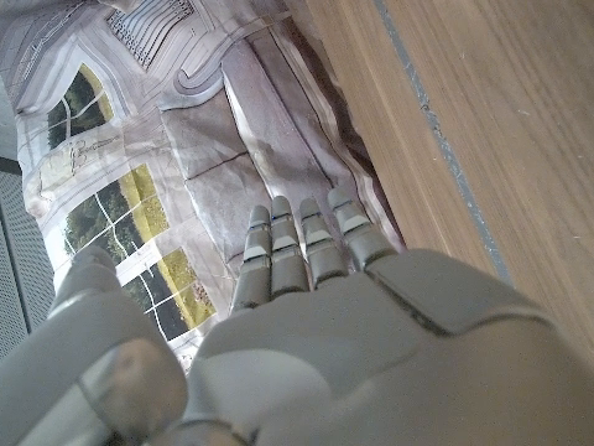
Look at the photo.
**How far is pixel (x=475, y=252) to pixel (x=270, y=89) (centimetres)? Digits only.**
44.4

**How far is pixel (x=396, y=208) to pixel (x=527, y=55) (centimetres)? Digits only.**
34.6

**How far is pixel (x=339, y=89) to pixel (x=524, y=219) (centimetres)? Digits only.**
44.1

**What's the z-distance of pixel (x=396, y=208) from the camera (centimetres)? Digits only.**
52.8

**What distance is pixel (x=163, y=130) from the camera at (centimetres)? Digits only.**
58.8

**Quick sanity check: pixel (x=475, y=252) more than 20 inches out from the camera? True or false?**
False.

